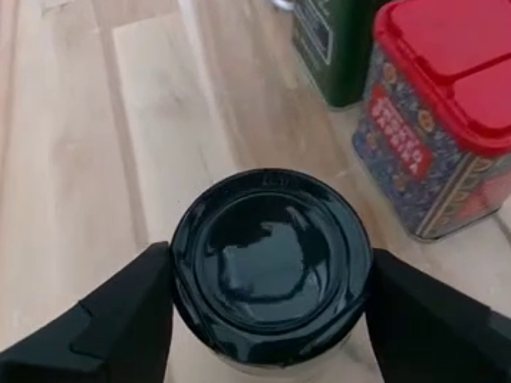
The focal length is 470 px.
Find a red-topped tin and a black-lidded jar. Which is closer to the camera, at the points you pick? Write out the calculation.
Red-topped tin: at (504, 83), depth ≈ 13.9 cm
Black-lidded jar: at (272, 250), depth ≈ 9.9 cm
Depths: 9.9 < 13.9
Answer: black-lidded jar
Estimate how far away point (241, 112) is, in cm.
24.6
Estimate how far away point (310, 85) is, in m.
0.249
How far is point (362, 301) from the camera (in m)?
0.093
